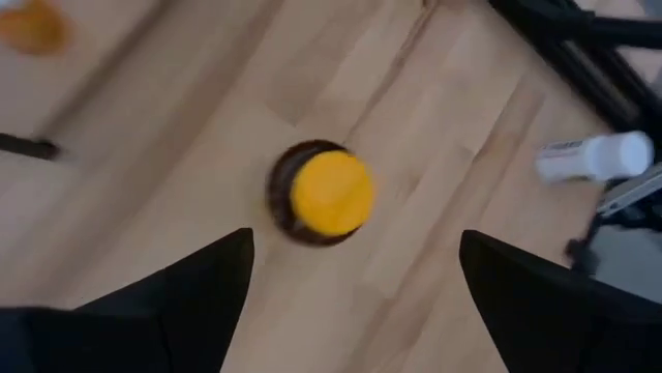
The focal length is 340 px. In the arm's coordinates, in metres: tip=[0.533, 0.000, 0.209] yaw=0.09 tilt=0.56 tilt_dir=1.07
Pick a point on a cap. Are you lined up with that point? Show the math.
Cap: pixel (329, 194)
Where the gripper would land: (297, 237)
Offset right in the picture ≈ 0.011 m
Offset up in the picture ≈ 0.024 m
Picture right, in the arm's axes = (cos(yaw), sin(yaw)) = (cos(0.09), sin(0.09)) = (0.996, 0.090)
Picture up, in the arm's axes = (-sin(yaw), cos(yaw)) = (-0.090, 0.996)
Move = offset right × picture right + offset up × picture up = 0.011 × (0.996, 0.090) + 0.024 × (-0.090, 0.996) = (0.009, 0.025) m
Goal = tip + move = (0.533, 0.000) + (0.009, 0.025) = (0.542, 0.025) m
Length of the move = √(0.009² + 0.025²) = 0.027 m
Lined up (within 0.02 m)? 0.027 ≥ 0.02, so no
